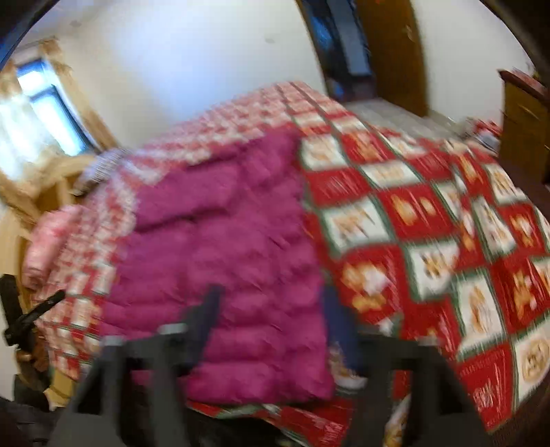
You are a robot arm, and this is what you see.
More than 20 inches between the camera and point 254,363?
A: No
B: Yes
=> A
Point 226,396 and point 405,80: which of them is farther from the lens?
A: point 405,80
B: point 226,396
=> A
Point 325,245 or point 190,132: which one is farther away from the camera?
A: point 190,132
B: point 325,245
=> A
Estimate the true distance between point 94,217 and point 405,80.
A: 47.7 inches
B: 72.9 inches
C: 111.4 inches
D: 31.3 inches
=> C
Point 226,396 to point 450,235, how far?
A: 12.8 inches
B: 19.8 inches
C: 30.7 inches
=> A
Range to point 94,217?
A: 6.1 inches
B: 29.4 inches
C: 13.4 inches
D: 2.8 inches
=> B
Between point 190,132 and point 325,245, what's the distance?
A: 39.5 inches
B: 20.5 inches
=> A
